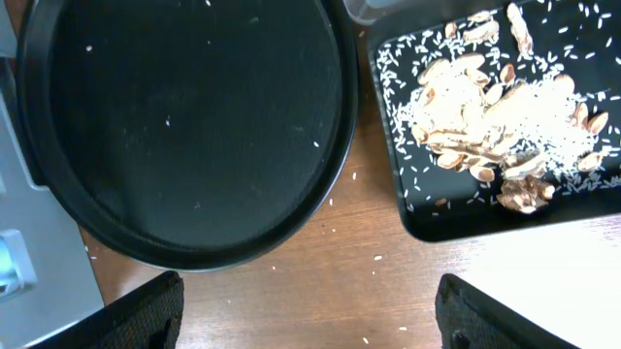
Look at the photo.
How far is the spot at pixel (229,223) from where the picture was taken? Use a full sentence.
The spot at pixel (229,223) is at a depth of 331 millimetres.

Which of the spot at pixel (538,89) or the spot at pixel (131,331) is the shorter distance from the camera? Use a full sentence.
Of the spot at pixel (538,89) and the spot at pixel (131,331), the shallower in depth is the spot at pixel (131,331).

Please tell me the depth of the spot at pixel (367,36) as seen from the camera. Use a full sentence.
Relative to the camera, the spot at pixel (367,36) sits at a depth of 280 millimetres.

